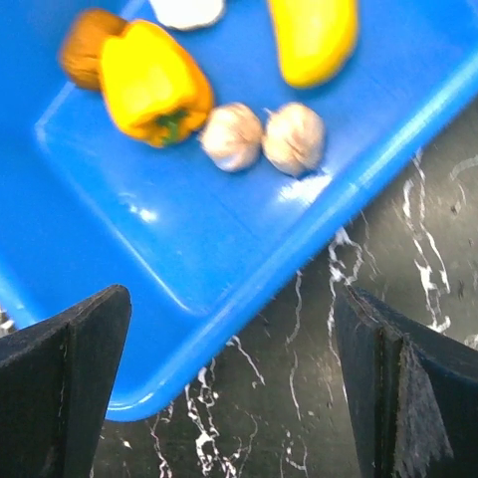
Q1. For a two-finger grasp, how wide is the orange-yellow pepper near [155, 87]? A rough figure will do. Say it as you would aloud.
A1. seven centimetres

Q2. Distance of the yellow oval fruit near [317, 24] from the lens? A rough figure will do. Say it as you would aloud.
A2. twenty-eight centimetres

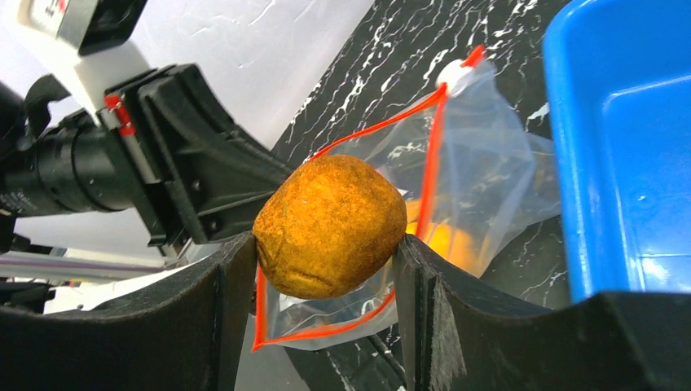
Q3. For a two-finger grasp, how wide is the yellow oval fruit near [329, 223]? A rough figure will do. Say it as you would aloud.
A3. six centimetres

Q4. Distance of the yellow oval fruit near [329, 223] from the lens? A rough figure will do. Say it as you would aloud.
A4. twelve centimetres

